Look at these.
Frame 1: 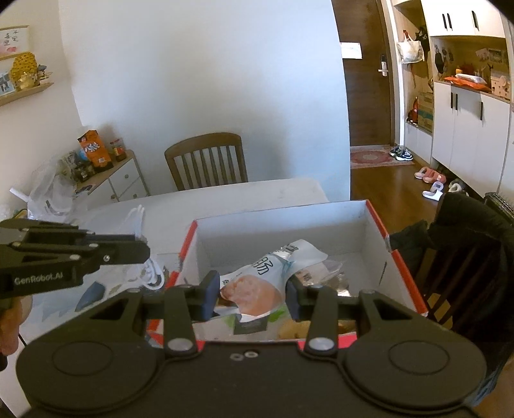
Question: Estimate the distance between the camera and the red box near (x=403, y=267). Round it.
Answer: 22 cm

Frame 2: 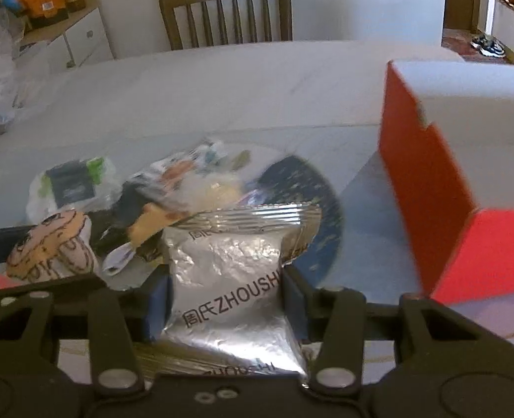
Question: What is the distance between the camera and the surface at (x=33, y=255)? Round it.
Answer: 14 cm

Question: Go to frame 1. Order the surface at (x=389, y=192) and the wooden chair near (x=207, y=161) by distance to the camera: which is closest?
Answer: the wooden chair near (x=207, y=161)

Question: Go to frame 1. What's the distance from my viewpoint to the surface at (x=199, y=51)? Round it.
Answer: 101 cm

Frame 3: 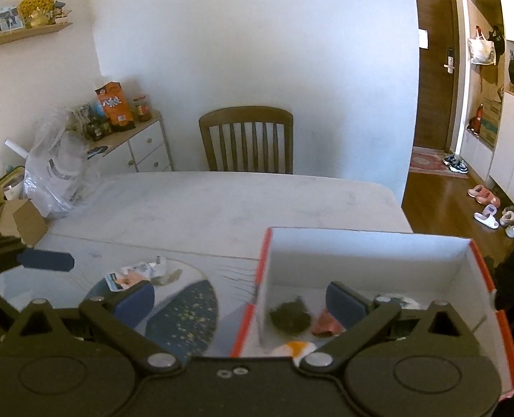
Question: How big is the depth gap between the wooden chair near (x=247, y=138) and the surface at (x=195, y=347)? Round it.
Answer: 100 cm

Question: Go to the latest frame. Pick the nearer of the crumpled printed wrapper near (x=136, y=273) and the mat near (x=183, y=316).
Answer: the mat

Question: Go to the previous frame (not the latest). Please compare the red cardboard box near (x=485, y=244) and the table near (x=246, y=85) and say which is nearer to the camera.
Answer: the red cardboard box

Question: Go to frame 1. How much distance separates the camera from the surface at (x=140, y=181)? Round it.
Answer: 142 cm

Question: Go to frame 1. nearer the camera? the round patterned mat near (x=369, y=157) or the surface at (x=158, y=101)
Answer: the surface at (x=158, y=101)

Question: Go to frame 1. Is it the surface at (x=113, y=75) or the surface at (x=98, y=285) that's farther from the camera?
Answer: the surface at (x=113, y=75)

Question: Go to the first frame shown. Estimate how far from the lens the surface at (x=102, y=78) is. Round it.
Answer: 106 cm

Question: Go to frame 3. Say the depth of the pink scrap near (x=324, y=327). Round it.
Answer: 30 cm

